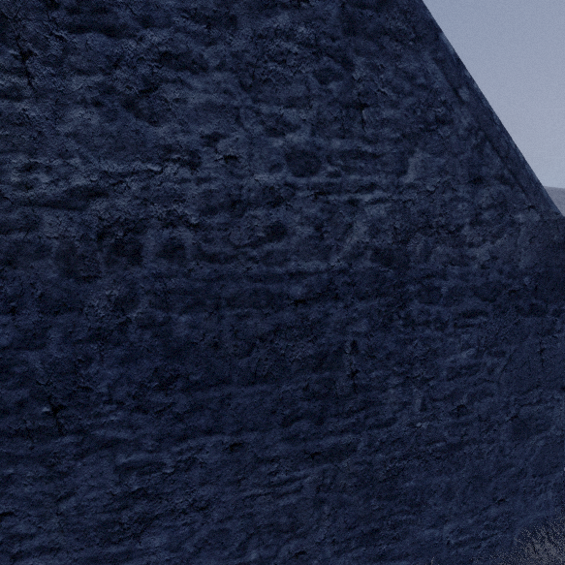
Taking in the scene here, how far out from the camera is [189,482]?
2.01 metres

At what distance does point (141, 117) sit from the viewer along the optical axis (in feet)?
5.78

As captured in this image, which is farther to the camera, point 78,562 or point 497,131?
point 497,131

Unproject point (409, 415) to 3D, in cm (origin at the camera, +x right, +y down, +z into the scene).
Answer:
(102, 107, 245)

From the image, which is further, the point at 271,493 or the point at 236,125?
the point at 271,493

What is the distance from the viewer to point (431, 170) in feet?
7.59

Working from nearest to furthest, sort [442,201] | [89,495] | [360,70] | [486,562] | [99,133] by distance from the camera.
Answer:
[99,133] < [89,495] < [360,70] < [442,201] < [486,562]

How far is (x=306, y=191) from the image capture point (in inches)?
81.2

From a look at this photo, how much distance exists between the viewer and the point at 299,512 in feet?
7.37

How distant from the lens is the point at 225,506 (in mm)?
2085

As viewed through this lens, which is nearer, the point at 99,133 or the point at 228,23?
the point at 99,133

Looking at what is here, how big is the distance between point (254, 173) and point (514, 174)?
7.00 feet

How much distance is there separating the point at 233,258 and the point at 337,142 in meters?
1.04

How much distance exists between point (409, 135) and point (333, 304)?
132 cm

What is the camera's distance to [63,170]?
168cm

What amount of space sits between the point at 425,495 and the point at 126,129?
11.3ft

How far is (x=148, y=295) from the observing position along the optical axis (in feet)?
6.08

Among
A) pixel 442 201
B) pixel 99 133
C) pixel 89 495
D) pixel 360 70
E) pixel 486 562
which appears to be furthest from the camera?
pixel 486 562

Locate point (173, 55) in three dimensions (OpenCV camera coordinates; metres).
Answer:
(-0.61, -1.27, 1.79)

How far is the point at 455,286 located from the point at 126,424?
256 centimetres

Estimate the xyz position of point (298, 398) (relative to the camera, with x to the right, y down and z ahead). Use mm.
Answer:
(109, 829, 2176)

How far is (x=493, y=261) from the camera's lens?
2550 mm

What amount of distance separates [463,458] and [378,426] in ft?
3.06
